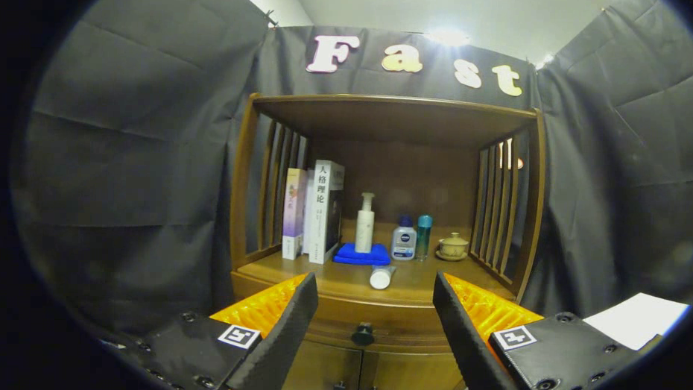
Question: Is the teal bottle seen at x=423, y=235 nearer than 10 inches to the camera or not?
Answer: no

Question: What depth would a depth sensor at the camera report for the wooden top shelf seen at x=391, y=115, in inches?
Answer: about 17.7 inches

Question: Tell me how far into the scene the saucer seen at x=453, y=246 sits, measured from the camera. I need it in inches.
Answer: about 22.8 inches

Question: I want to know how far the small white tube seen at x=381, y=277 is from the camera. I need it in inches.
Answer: about 16.4 inches

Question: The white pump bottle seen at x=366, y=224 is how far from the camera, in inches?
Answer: about 24.0 inches

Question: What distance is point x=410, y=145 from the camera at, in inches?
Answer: about 27.5 inches

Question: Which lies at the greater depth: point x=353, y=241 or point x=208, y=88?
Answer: point x=208, y=88

